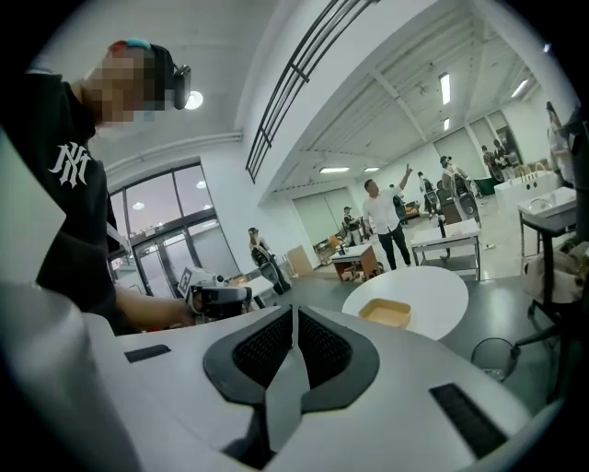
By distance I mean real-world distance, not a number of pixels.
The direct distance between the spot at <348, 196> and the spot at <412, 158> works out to 127.5 inches.
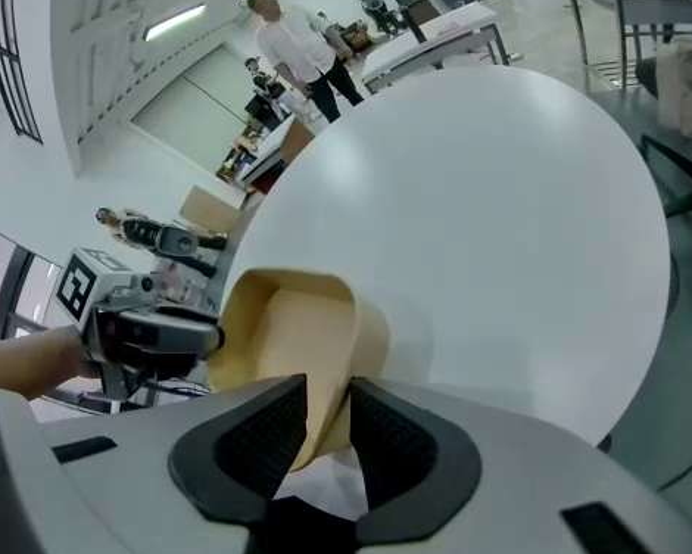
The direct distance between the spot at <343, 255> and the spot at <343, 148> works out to 7.3 inches.
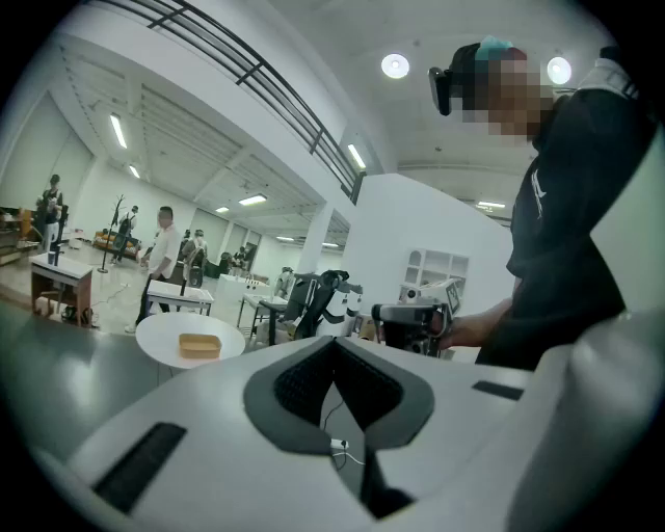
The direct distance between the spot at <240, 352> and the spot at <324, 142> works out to 129.9 inches.
